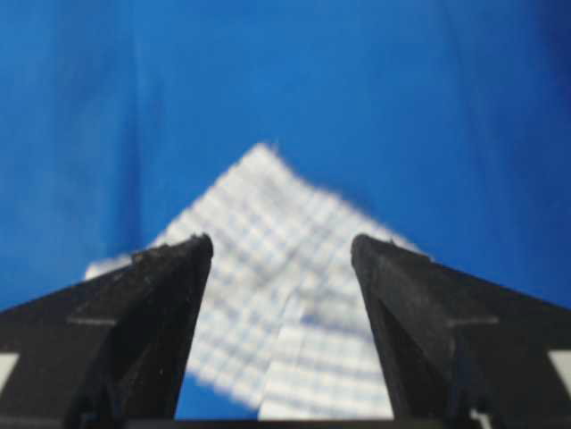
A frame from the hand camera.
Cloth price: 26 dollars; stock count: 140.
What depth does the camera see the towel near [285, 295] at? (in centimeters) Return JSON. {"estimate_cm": 41.2}
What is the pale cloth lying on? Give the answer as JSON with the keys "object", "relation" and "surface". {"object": "pale cloth", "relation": "on", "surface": "blue surface"}
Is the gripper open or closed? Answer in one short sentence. The gripper is open.
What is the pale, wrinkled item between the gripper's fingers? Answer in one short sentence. It looks like a piece of light-coloured cloth.
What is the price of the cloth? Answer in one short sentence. The cloth costs 26 dollars.
